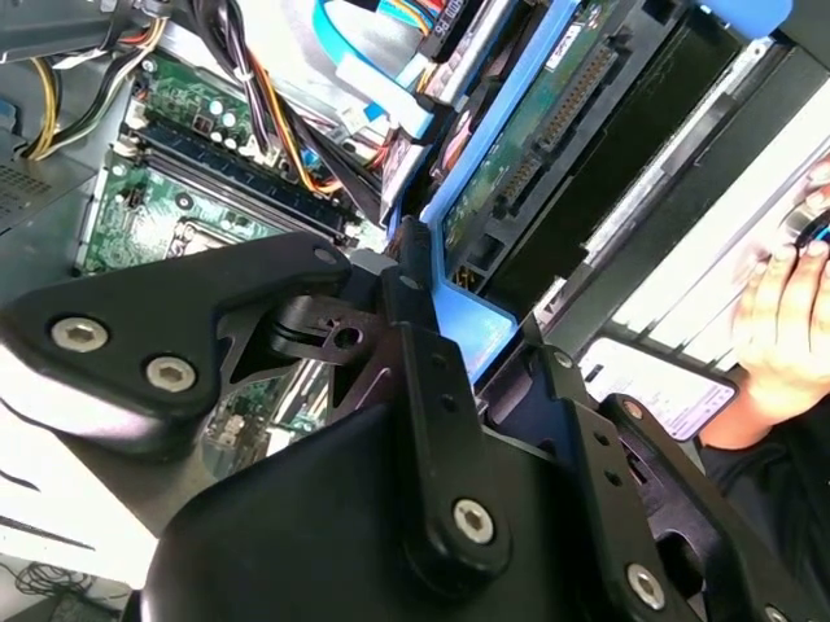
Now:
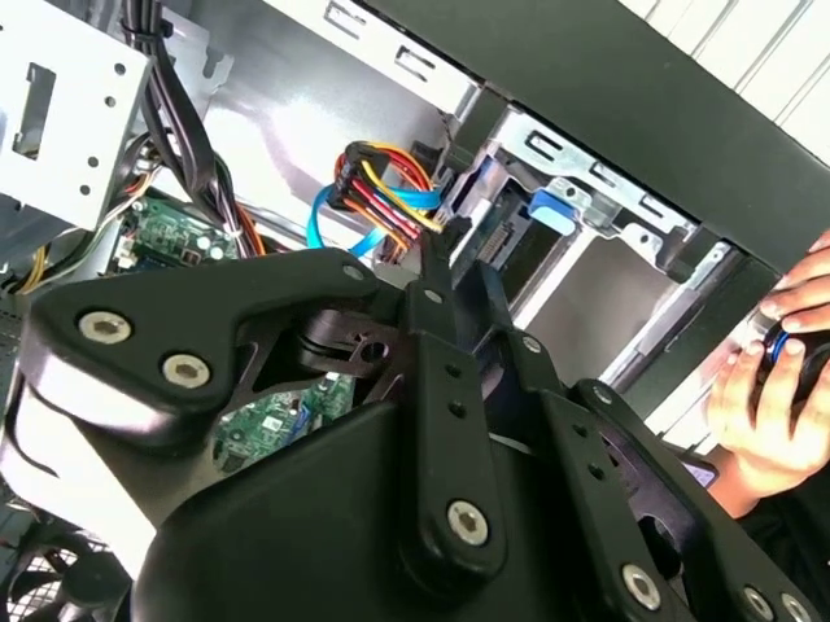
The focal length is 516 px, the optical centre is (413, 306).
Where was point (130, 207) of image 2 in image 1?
[140, 66]
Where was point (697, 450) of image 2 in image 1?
[718, 365]
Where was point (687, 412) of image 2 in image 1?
[710, 324]
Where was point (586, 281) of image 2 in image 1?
hidden
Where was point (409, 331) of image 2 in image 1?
on the gripper
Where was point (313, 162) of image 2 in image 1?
hidden
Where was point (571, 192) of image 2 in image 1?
out of view
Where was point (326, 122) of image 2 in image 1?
out of view
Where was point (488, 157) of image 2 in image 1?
out of view
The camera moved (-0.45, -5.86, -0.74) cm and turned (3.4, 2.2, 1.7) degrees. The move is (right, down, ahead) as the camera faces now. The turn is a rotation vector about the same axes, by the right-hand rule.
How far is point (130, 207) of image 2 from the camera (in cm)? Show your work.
In image 1: (140, 66)
Lens distortion: small
With the camera's turn undone = (140, 66) rotated by (-3.4, -2.2, -1.7) degrees = (115, 106)
Disparity in y = 106 - 207 = -101 px
Pixels from centre = 106 - 306 = -200 px
Depth = (focal length × move down - pixels from centre × move ahead) / disparity = (516 × (-5.86) - (-200) × (-0.74)) / (-101) = (-3023.76 - 148) / (-101) = -3171.76 / (-101) = 31.4 cm
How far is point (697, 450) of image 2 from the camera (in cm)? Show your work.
In image 1: (718, 365)
Lens distortion: small
With the camera's turn undone = (718, 365) rotated by (-3.4, -2.2, -1.7) degrees = (696, 386)
Disparity in y = 386 - 450 = -64 px
Pixels from centre = 386 - 306 = 80 px
Depth = (focal length × move down - pixels from centre × move ahead) / disparity = (516 × (-5.86) - 80 × (-0.74)) / (-64) = (-3023.76 - (-59.2)) / (-64) = -2964.56 / (-64) = 46.3 cm
